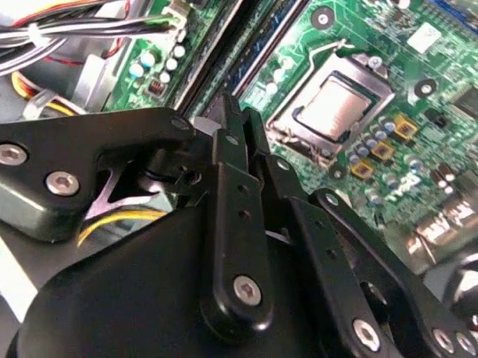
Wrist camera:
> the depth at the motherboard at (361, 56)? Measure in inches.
Close to 7.4 in.
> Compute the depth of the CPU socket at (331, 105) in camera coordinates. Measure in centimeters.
Close to 20.4 cm.
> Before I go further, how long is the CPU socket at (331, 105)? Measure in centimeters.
Estimated 7.0 cm.
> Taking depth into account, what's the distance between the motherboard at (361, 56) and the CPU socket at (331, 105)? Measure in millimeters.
About 32 mm apart.
